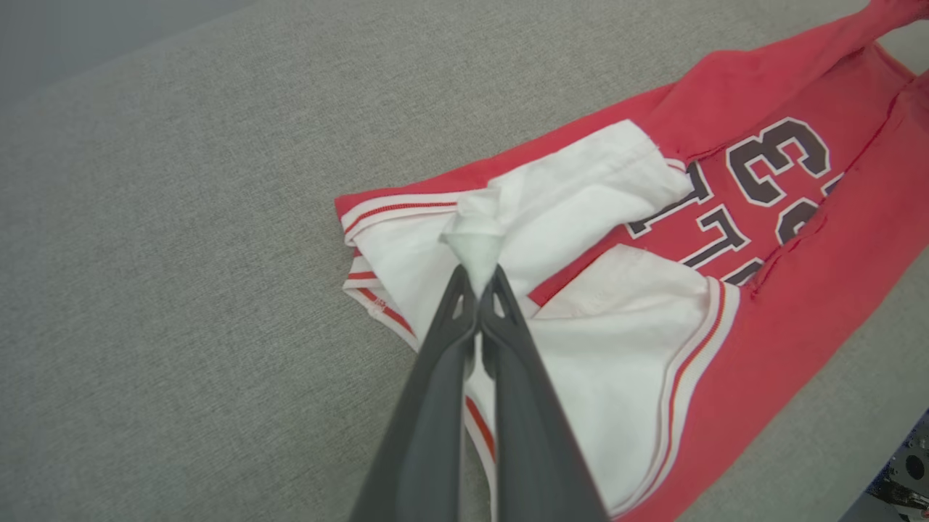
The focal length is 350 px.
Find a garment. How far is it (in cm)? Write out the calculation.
Location: (701, 274)
Edge pixels: (620, 102), (751, 440)
Size in the image = sqrt((751 - 620)**2 + (440 - 102)**2) = 362 px
True size ~ 20.0 cm
Depth = focal length * true size / size in the image = 350 * 20.0 / 362 = 19.3 cm
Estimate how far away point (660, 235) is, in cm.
19.2
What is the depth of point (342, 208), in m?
0.188
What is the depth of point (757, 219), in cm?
20.2
